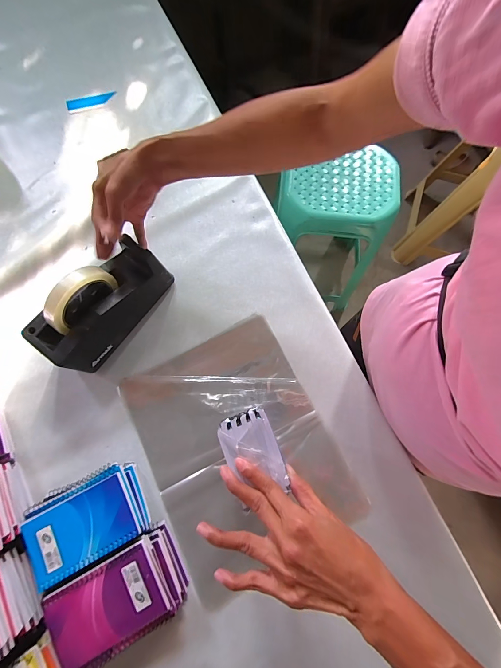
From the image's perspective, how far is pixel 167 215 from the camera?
1.743 feet

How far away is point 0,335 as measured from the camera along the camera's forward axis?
47.0 centimetres

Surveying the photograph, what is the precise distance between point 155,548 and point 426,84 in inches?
21.23

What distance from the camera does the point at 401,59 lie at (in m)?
0.191

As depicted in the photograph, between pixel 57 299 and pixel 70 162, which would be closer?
pixel 57 299

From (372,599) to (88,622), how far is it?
1.190 ft

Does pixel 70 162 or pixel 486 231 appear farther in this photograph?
pixel 70 162

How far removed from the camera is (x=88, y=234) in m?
0.506

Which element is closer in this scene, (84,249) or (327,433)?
(327,433)

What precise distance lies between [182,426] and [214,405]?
57 millimetres

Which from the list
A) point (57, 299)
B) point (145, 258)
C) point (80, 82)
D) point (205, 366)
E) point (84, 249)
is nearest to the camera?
point (57, 299)

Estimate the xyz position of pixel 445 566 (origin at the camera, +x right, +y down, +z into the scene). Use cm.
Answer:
(28.7, 34.2, 42.5)

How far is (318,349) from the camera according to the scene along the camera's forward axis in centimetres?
46.7

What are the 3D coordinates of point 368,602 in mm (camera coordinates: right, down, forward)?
(93, 212, 228)

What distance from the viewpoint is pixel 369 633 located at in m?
0.225

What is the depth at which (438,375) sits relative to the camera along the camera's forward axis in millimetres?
307

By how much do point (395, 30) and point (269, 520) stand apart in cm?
233.6

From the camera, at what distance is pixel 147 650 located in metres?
0.379

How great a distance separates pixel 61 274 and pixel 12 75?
48.2cm

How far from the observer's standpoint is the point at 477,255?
195 millimetres

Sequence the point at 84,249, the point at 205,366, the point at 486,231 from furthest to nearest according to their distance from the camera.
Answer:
the point at 84,249, the point at 205,366, the point at 486,231

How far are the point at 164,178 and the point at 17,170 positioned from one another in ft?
1.297

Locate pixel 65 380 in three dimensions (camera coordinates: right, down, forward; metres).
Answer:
(-0.297, 0.074, 0.464)
